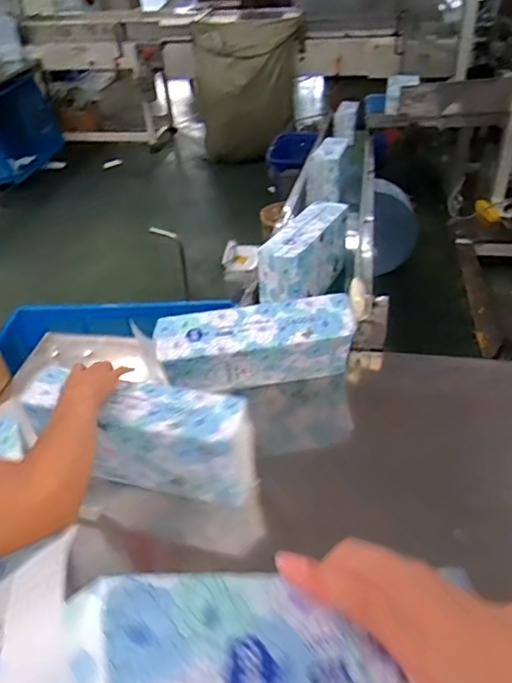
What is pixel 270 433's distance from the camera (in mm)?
1019

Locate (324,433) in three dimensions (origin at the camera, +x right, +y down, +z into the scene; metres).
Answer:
(0.143, 0.193, 1.071)

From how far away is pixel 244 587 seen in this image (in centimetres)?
24.9

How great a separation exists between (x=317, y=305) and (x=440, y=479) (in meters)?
0.52

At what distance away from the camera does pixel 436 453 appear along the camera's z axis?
113.6cm

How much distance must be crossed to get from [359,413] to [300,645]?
983 millimetres

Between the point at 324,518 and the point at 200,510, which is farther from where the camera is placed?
the point at 324,518

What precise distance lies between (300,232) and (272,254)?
5.53 inches

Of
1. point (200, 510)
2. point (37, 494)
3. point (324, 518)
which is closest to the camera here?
point (37, 494)

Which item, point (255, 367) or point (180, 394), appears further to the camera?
point (255, 367)

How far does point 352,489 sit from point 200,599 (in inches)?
37.77

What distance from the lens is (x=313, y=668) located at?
241 millimetres

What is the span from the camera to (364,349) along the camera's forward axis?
109.5 centimetres

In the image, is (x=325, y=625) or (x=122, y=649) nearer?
(x=122, y=649)

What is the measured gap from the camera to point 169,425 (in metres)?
0.75

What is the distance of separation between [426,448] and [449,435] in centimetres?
6.2

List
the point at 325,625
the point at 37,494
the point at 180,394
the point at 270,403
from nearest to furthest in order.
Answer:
1. the point at 325,625
2. the point at 37,494
3. the point at 180,394
4. the point at 270,403

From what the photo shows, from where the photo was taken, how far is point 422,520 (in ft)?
3.75

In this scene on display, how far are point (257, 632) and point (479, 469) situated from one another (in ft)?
3.27

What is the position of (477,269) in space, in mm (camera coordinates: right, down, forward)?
(1138, -372, 2643)

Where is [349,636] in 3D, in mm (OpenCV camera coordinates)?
(49, 155, 270)

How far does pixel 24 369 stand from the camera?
1111 millimetres

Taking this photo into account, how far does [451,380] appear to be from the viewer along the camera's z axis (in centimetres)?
107.8
